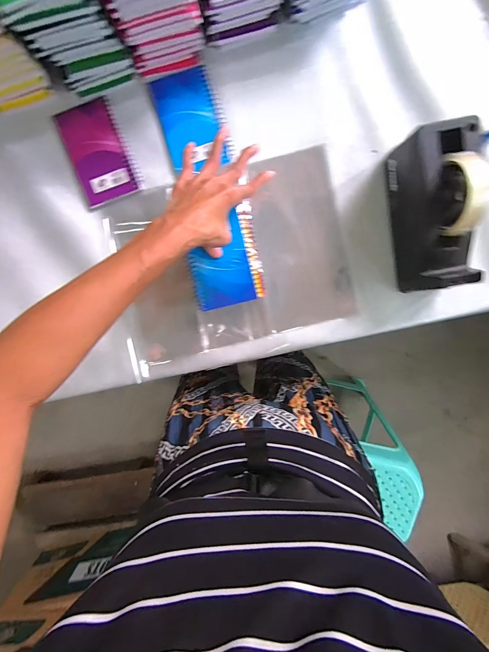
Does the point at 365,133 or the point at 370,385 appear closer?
the point at 365,133

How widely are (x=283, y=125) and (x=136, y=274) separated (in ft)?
1.09

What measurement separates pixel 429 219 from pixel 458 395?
4.272 feet

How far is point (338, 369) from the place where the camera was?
4.461ft

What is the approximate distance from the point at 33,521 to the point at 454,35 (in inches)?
81.24

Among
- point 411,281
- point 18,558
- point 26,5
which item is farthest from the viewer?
point 18,558

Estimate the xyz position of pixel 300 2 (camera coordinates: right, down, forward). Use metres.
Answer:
(0.073, -0.416, 0.397)

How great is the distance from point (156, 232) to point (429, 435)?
1.67 metres

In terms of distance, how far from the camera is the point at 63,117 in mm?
444

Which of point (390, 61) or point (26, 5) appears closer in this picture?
point (26, 5)

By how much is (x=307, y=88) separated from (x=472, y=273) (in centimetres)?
34.4

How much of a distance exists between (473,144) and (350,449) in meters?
0.41

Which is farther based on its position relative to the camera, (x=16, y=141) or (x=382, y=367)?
(x=382, y=367)

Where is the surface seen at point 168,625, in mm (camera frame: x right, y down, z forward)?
(-39, 154, 159)

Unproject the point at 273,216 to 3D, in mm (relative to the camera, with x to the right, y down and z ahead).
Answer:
(44, -164, 461)

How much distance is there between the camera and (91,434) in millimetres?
1558

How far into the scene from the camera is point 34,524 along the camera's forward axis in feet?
4.65

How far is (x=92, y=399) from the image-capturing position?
1550 millimetres

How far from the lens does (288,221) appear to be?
1.523 ft

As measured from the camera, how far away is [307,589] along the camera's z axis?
17.8 cm

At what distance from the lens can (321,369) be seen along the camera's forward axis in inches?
53.69

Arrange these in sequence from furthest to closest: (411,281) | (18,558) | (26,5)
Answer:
1. (18,558)
2. (411,281)
3. (26,5)

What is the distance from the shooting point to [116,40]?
387mm
